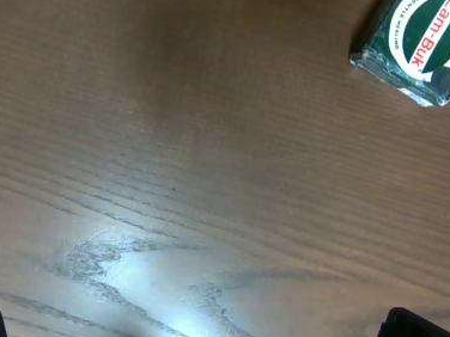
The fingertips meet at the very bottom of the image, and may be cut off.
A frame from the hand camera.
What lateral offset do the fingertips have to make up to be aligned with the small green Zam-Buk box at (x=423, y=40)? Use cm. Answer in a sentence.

With respect to the gripper tips, the lateral displacement of the small green Zam-Buk box at (x=423, y=40) is 13.7 centimetres to the right.

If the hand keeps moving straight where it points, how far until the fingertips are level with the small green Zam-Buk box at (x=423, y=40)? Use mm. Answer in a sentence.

The forward offset of the small green Zam-Buk box at (x=423, y=40) from the gripper's fingertips along the tool axis is 171 millimetres.

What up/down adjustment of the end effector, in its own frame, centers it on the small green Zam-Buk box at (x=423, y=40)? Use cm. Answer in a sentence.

The up/down offset of the small green Zam-Buk box at (x=423, y=40) from the tool axis, in the end effector's frame, is 5.4 centimetres up.

